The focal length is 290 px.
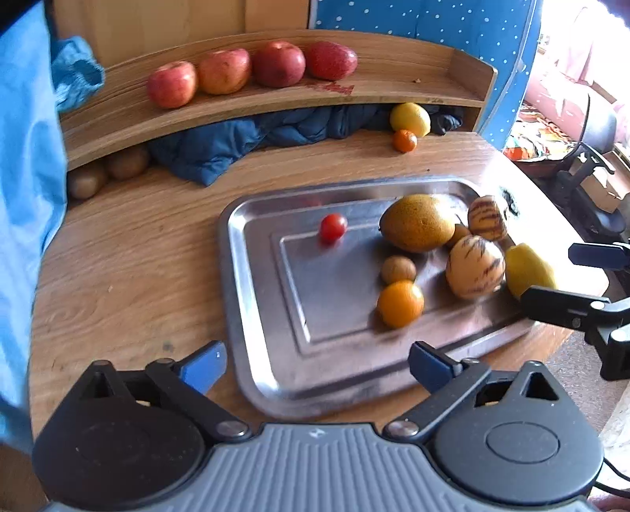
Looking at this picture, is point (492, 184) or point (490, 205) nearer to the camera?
point (490, 205)

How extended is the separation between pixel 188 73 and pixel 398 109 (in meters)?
0.282

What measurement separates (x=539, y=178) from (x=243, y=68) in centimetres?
194.2

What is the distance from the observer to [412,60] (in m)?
0.392

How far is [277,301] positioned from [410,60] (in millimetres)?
467

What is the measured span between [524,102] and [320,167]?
263.6cm

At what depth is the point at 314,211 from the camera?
285 millimetres

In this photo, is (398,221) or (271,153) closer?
(398,221)

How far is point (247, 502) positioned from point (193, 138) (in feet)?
1.109

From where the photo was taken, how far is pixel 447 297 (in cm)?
24.2

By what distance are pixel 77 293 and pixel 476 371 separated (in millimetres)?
310

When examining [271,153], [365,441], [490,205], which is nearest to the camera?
[365,441]

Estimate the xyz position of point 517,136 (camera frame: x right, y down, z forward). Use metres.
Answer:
(1.105, -0.751, 1.197)

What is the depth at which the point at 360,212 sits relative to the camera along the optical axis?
290mm

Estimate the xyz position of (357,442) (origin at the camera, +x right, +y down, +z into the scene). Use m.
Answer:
(0.009, 0.036, 0.055)

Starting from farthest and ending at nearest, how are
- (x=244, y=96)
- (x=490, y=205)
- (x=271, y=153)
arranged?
1. (x=271, y=153)
2. (x=244, y=96)
3. (x=490, y=205)

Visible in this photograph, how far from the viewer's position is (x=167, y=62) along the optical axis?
26.8 cm

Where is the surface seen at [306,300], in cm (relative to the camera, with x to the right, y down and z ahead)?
(-0.8, 2.2, 23.1)

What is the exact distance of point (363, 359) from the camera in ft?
0.680

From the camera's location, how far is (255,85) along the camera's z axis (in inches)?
12.44

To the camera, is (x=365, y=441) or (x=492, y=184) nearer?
(x=365, y=441)

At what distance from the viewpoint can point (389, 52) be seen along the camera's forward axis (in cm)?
36.9

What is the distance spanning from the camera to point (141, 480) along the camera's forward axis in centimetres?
3.6
